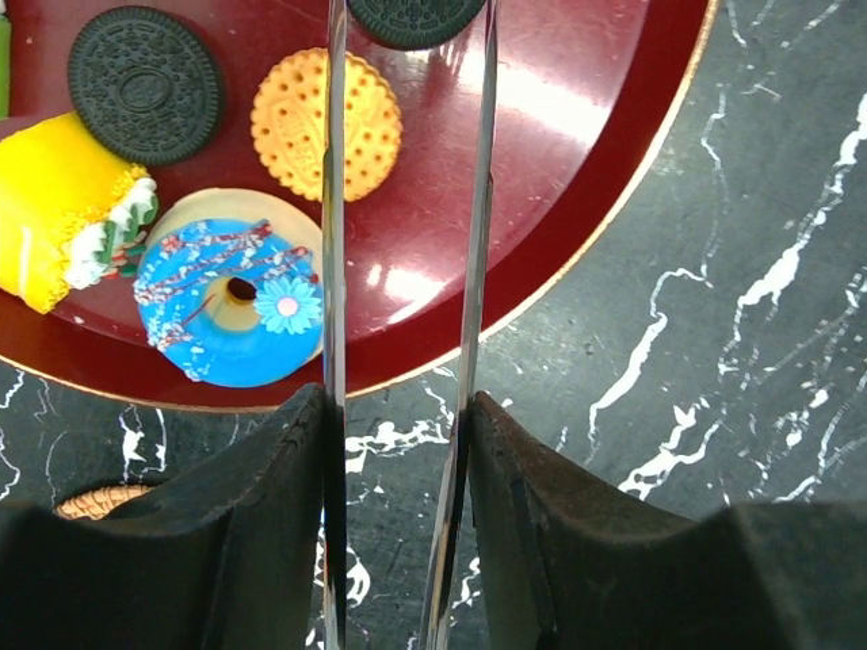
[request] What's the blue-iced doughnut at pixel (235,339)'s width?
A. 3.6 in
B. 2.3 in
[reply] B.
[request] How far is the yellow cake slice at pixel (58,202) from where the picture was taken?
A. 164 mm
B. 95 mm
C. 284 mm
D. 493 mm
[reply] A.
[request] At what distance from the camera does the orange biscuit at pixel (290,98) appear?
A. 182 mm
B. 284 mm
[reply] A.
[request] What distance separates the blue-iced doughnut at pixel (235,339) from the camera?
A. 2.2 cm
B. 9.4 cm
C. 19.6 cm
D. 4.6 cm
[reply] C.
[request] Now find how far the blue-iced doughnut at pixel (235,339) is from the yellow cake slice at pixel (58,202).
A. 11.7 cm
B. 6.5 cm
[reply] B.
